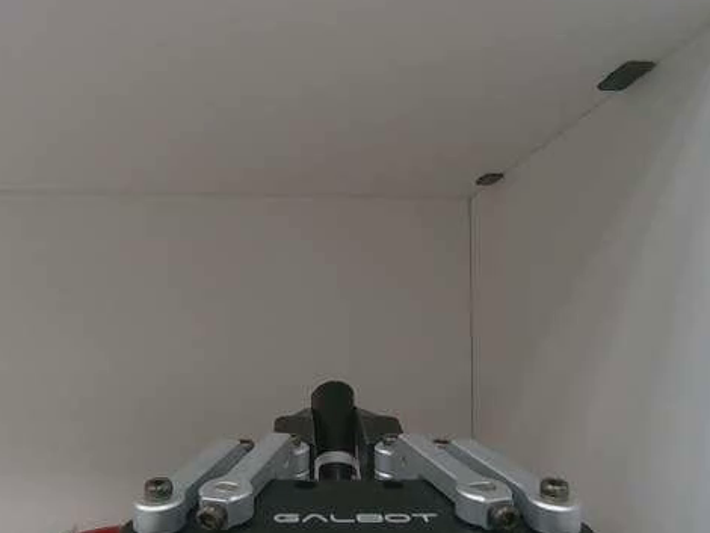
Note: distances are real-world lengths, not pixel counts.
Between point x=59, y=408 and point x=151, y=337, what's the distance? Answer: around 0.069 m
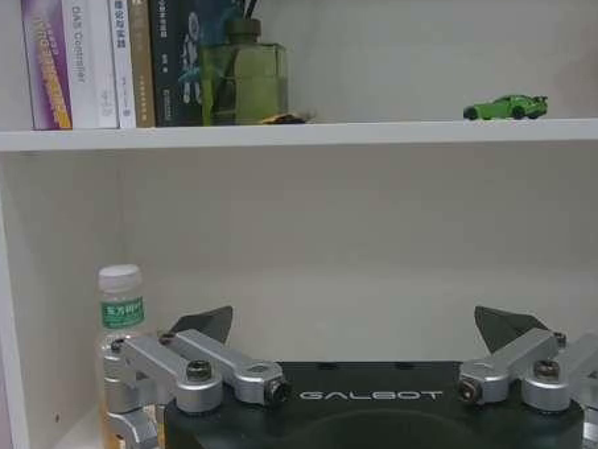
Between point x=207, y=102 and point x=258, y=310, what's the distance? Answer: around 0.314 m
